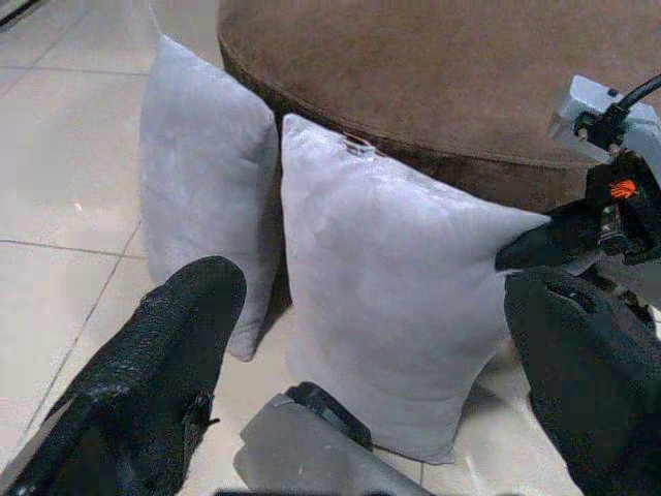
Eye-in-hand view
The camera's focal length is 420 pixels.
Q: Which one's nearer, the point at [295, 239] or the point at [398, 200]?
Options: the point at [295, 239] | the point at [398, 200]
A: the point at [398, 200]
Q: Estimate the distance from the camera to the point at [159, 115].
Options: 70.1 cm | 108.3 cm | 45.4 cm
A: 45.4 cm
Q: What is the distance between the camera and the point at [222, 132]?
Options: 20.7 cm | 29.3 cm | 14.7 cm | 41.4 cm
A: 41.4 cm
